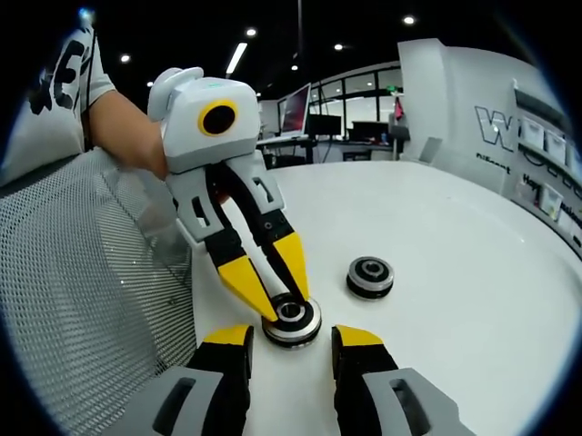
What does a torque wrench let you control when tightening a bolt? The tightening torque
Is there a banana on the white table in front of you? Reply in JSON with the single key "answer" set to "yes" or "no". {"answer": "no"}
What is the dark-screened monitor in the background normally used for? Displaying a computer's output
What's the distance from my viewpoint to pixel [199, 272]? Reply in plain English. Its depth is about 19.0 centimetres.
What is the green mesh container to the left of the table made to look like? The mesh container on the left is grey, not green.
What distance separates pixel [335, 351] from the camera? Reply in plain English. Roughly 9.3 centimetres from the viewpoint.
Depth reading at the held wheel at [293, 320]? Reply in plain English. 11.7 centimetres from the camera.
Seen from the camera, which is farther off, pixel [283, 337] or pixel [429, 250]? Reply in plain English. It's pixel [429, 250].
